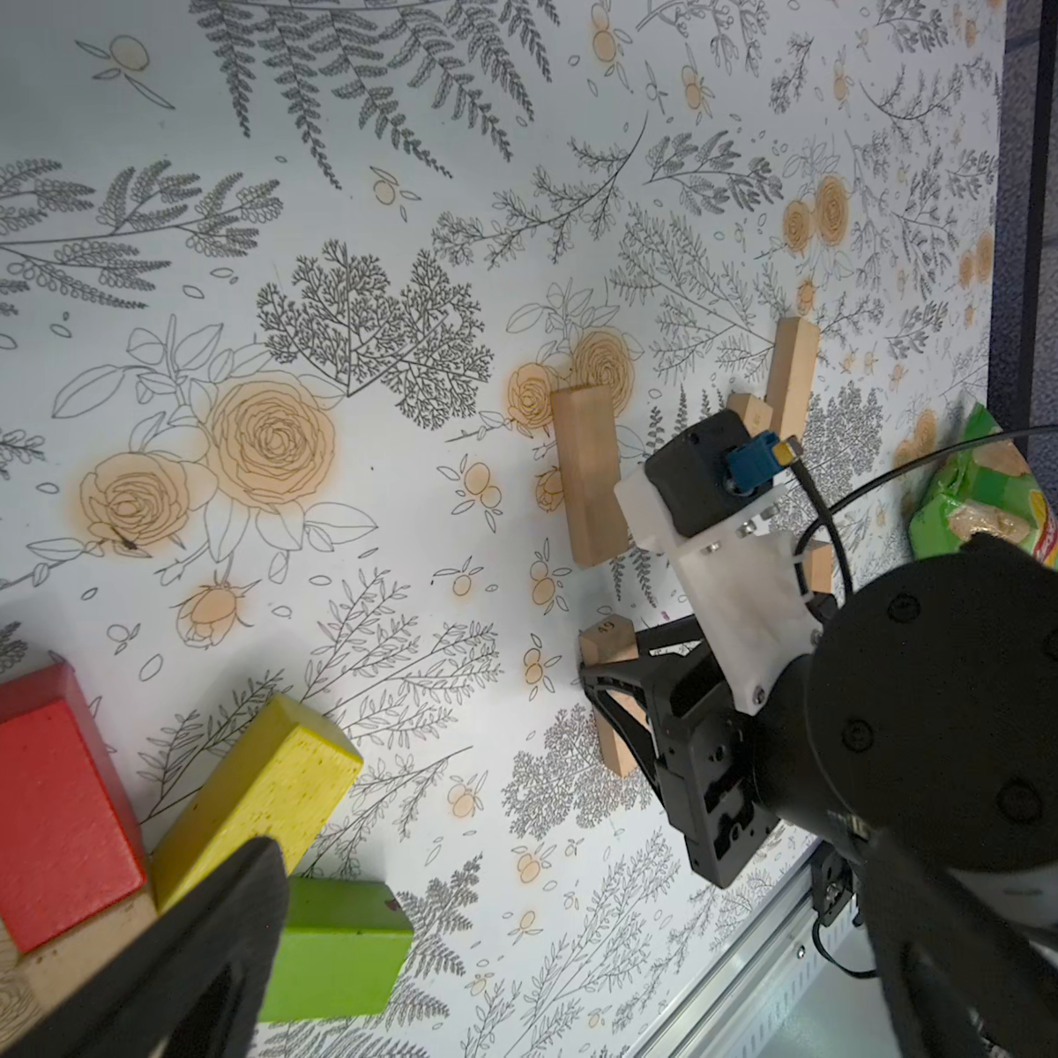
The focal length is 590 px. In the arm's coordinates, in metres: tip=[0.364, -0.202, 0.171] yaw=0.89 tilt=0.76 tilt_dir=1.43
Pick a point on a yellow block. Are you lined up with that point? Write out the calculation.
Yellow block: pixel (283, 777)
Spot straight below the gripper: (297, 641)
Error right in the picture ≈ -0.013 m
Error up in the picture ≈ -0.033 m
Picture right, in the arm's axes = (cos(yaw), sin(yaw)) = (cos(0.89), sin(0.89)) = (0.629, 0.777)
Picture up, in the arm's axes = (-sin(yaw), cos(yaw)) = (-0.777, 0.629)
Move = error right × picture right + error up × picture up = -0.013 × (0.629, 0.777) + (-0.033) × (-0.777, 0.629) = (0.017, -0.031) m
Target = tip + move = (0.364, -0.202) + (0.017, -0.031) = (0.381, -0.233) m
Length of the move = √(0.017² + (-0.031)²) = 0.035 m
Lined up (within 0.02 m)? 0.035 ≥ 0.02, so no
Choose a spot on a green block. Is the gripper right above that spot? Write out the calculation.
Green block: pixel (347, 938)
Spot straight below the gripper: (297, 641)
Error right in the picture ≈ 0.005 m
Error up in the picture ≈ -0.095 m
Picture right, in the arm's axes = (cos(yaw), sin(yaw)) = (cos(0.89), sin(0.89)) = (0.629, 0.777)
Picture up, in the arm's axes = (-sin(yaw), cos(yaw)) = (-0.777, 0.629)
Move = error right × picture right + error up × picture up = 0.005 × (0.629, 0.777) + (-0.095) × (-0.777, 0.629) = (0.077, -0.056) m
Target = tip + move = (0.364, -0.202) + (0.077, -0.056) = (0.441, -0.258) m
Length of the move = √(0.077² + (-0.056)²) = 0.095 m
Lined up (within 0.02 m)? 0.095 ≥ 0.02, so no
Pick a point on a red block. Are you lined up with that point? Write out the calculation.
Red block: pixel (12, 758)
Spot straight below the gripper: (297, 641)
Error right in the picture ≈ -0.073 m
Error up in the picture ≈ -0.008 m
Picture right, in the arm's axes = (cos(yaw), sin(yaw)) = (cos(0.89), sin(0.89)) = (0.629, 0.777)
Picture up, in the arm's axes = (-sin(yaw), cos(yaw)) = (-0.777, 0.629)
Move = error right × picture right + error up × picture up = -0.073 × (0.629, 0.777) + (-0.008) × (-0.777, 0.629) = (-0.040, -0.062) m
Target = tip + move = (0.364, -0.202) + (-0.040, -0.062) = (0.324, -0.264) m
Length of the move = √((-0.040)² + (-0.062)²) = 0.074 m
Lined up (within 0.02 m)? 0.074 ≥ 0.02, so no
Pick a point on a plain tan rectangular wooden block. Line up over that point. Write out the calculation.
Plain tan rectangular wooden block: pixel (588, 453)
Spot straight below the gripper: (297, 641)
Error right in the picture ≈ 0.119 m
Error up in the picture ≈ 0.061 m
Picture right, in the arm's axes = (cos(yaw), sin(yaw)) = (cos(0.89), sin(0.89)) = (0.629, 0.777)
Picture up, in the arm's axes = (-sin(yaw), cos(yaw)) = (-0.777, 0.629)
Move = error right × picture right + error up × picture up = 0.119 × (0.629, 0.777) + 0.061 × (-0.777, 0.629) = (0.027, 0.131) m
Target = tip + move = (0.364, -0.202) + (0.027, 0.131) = (0.391, -0.071) m
Length of the move = √(0.027² + 0.131²) = 0.134 m
Already lined up (within 0.02 m)? 0.134 ≥ 0.02, so no
